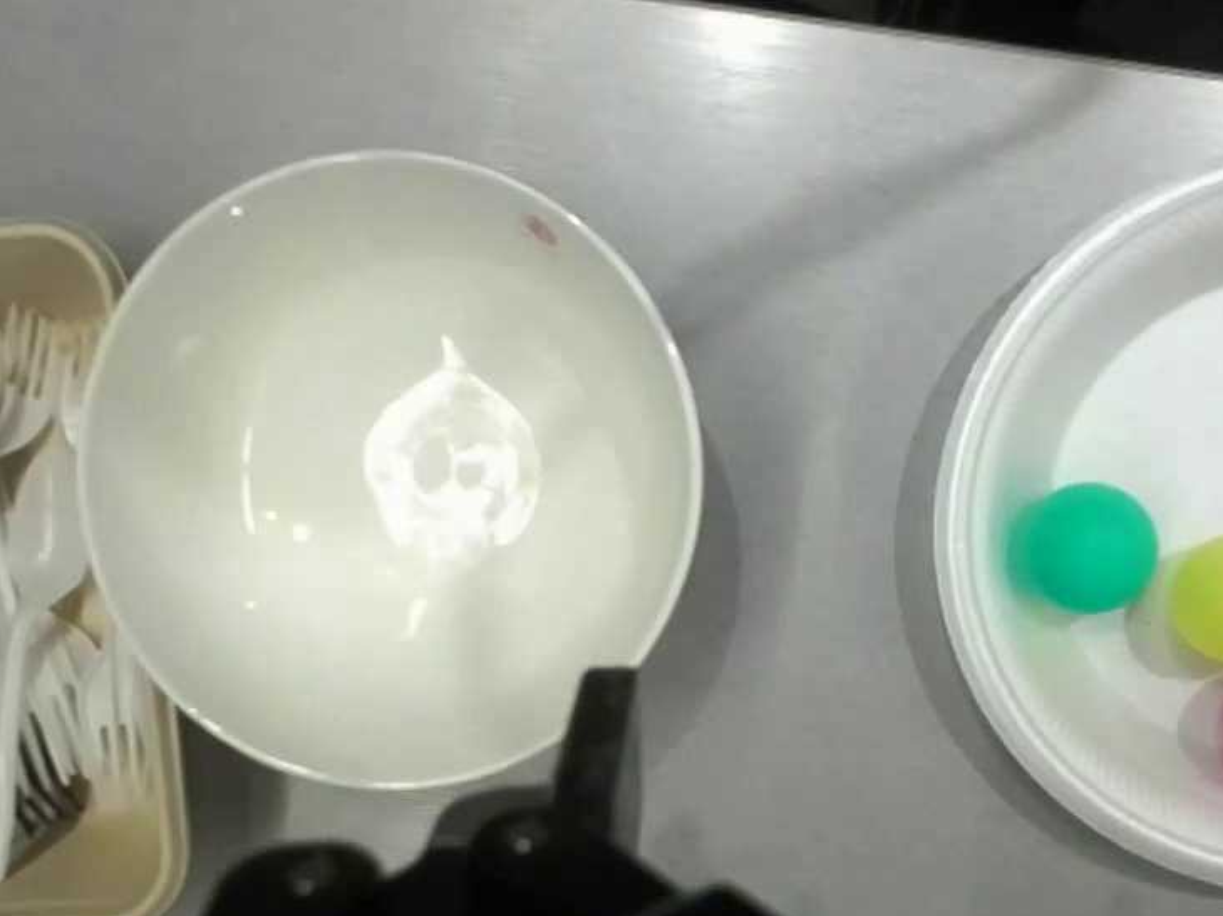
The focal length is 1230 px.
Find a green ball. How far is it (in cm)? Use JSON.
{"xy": [1083, 550], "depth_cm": 36.8}
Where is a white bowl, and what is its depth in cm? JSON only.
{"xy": [391, 436], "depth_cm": 40.3}
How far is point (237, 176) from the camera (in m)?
0.417
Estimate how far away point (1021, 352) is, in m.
0.373
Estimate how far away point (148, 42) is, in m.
0.417
